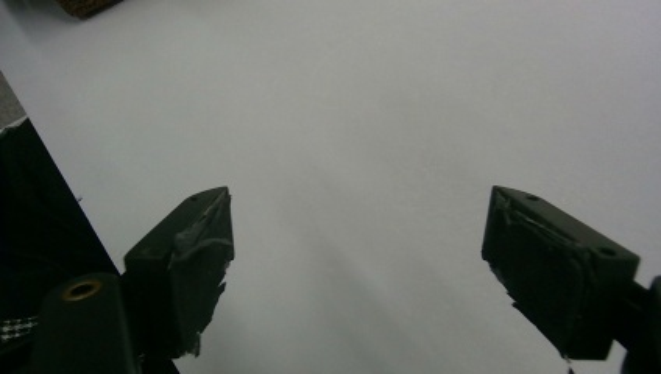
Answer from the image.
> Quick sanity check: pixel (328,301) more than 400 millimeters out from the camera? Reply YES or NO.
NO
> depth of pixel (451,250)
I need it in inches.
7.2
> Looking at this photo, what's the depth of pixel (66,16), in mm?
292
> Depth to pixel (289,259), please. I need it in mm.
186
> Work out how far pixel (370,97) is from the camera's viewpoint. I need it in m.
0.233
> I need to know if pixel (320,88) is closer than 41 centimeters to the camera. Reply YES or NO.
YES
